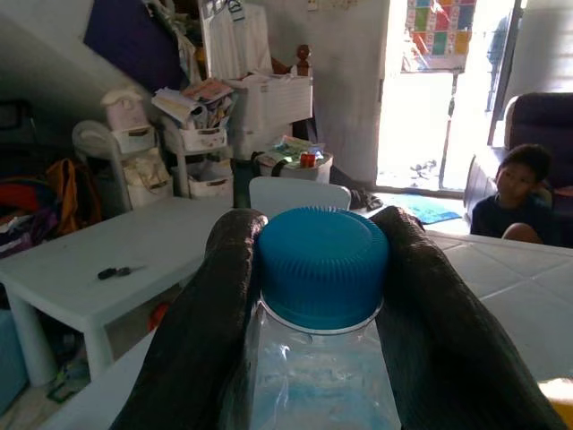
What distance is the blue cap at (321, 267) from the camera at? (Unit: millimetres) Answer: 71 millimetres
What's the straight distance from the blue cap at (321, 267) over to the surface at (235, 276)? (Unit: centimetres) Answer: 1.7 centimetres
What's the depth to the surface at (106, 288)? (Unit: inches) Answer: 35.6 inches
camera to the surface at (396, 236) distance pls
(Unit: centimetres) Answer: 8.1 centimetres
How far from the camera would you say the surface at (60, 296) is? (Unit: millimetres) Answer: 883 millimetres
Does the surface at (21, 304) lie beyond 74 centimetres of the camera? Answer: Yes
